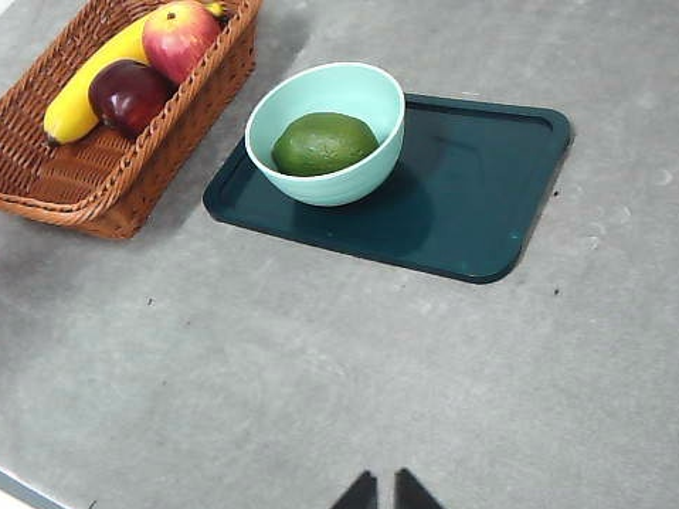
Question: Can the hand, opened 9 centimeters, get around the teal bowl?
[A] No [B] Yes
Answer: [A] No

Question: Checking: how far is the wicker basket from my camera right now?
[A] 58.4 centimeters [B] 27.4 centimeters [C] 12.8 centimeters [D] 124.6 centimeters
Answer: [A] 58.4 centimeters

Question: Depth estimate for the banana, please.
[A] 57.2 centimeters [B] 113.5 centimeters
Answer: [A] 57.2 centimeters

